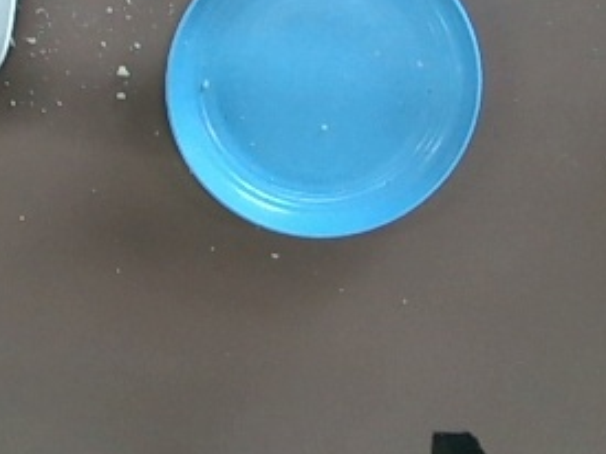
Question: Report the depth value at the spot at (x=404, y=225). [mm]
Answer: 594 millimeters

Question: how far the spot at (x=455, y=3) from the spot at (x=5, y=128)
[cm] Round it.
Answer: 30 centimeters

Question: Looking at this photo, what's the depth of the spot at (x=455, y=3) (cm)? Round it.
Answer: 51 centimeters

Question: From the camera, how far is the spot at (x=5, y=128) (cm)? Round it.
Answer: 55 centimeters

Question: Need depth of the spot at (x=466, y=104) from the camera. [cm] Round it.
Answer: 54 centimeters

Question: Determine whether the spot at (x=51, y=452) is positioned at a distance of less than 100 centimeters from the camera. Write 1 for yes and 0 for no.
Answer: 1

